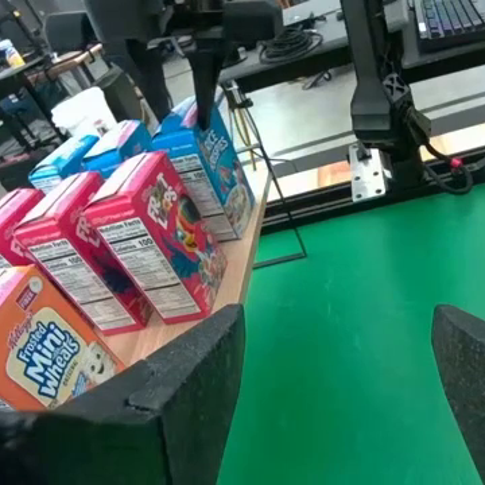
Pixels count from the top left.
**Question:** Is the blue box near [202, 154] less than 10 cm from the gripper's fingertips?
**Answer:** no

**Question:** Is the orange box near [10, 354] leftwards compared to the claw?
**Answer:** yes

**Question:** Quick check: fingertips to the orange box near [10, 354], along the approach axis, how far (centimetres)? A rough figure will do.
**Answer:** 10

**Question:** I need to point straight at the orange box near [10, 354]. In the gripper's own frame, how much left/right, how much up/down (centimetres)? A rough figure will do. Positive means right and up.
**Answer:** (-17, -8)

